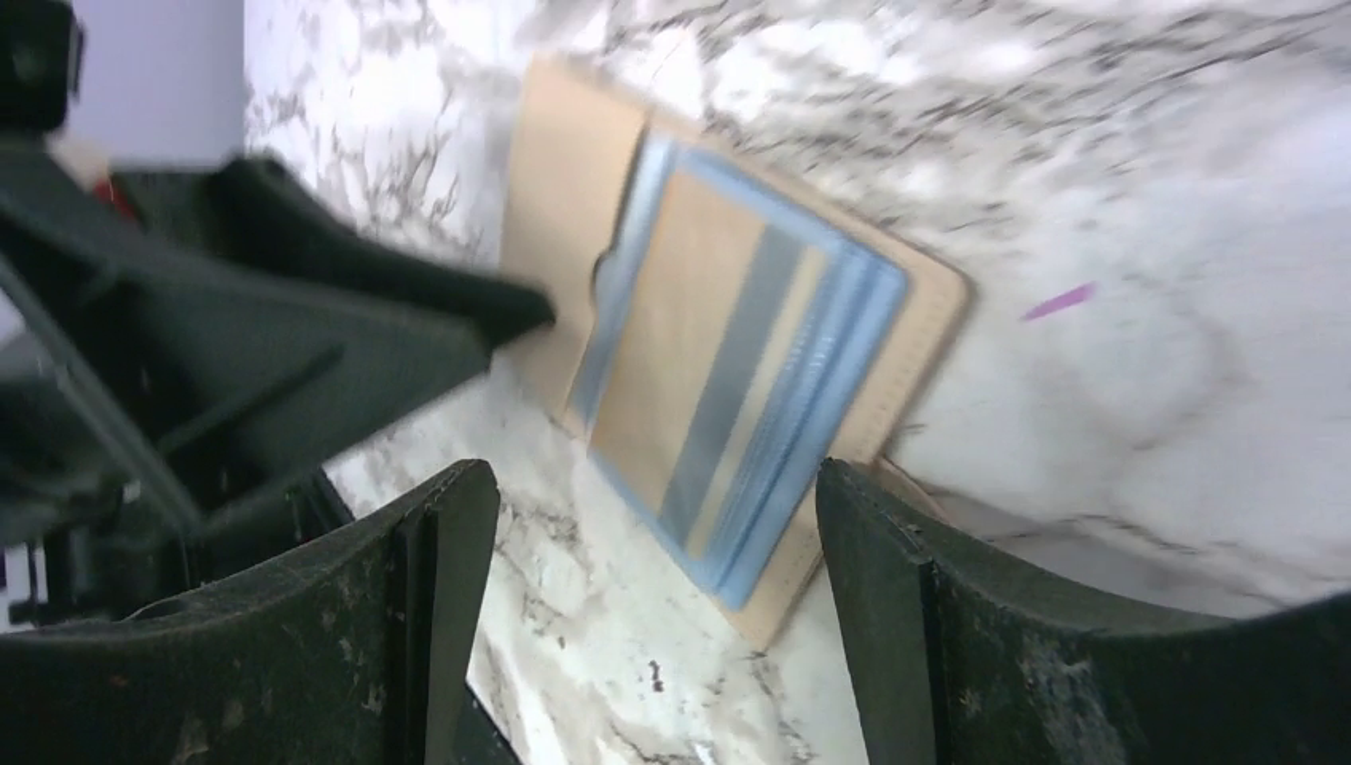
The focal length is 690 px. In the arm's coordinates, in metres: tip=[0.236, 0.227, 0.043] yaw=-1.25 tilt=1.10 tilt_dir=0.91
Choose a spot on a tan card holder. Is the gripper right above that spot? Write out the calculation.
Tan card holder: pixel (733, 357)
Where the gripper would land: (760, 458)
Error right in the picture ≈ -0.008 m
Error up in the picture ≈ 0.025 m
Picture right, in the arm's axes = (cos(yaw), sin(yaw)) = (cos(-1.25), sin(-1.25)) = (0.315, -0.949)
Picture up, in the arm's axes = (-sin(yaw), cos(yaw)) = (0.949, 0.315)
Move = error right · picture right + error up · picture up = -0.008 · (0.315, -0.949) + 0.025 · (0.949, 0.315) = (0.021, 0.015) m
Goal = tip + move = (0.236, 0.227) + (0.021, 0.015) = (0.257, 0.242) m
Length of the move = √(0.021² + 0.015²) = 0.026 m
Lined up (within 0.02 m)? 0.026 ≥ 0.02, so no
